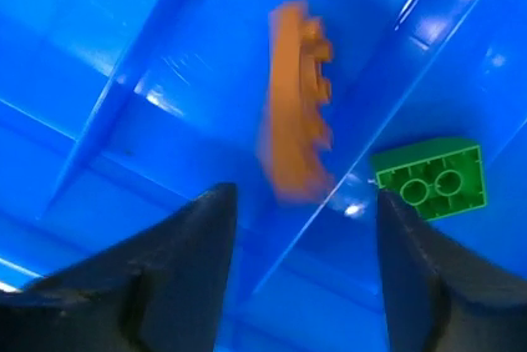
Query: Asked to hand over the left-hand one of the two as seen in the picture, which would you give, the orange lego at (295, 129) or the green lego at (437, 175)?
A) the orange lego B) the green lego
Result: A)
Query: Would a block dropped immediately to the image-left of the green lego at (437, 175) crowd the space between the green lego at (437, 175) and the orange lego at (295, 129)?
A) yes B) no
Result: A)
